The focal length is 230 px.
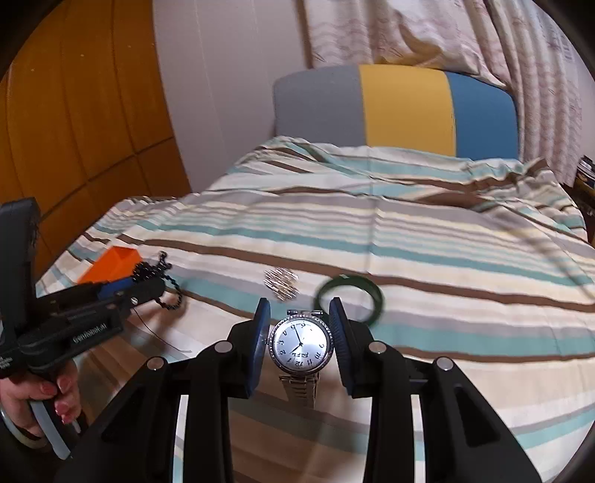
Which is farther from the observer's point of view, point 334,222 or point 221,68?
point 221,68

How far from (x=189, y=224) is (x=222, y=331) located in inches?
10.48

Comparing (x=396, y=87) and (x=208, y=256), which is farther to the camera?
(x=396, y=87)

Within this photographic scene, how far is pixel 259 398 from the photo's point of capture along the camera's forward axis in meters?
0.155

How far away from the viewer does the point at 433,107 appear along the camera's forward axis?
64.2 cm

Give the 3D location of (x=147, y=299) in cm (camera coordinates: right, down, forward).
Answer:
(-12.3, 4.1, 15.6)

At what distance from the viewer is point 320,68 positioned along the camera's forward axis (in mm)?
744

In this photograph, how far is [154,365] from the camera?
0.062 metres

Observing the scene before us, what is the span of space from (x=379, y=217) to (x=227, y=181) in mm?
432

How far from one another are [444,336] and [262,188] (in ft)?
1.496

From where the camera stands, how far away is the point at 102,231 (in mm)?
520

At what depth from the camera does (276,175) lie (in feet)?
1.852

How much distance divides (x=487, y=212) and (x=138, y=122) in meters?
1.709

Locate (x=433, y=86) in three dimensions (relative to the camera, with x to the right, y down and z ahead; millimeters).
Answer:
(536, -641, 606)

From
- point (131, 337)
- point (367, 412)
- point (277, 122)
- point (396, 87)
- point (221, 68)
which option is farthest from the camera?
point (221, 68)

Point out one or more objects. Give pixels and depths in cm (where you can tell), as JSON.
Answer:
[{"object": "silver brooch", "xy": [282, 284], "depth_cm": 25.8}, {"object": "green bangle", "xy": [375, 294]}, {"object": "wooden wardrobe", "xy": [74, 112]}, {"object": "silver watch", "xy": [301, 343], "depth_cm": 9.9}]

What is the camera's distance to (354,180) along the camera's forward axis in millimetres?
510

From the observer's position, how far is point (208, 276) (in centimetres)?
28.4
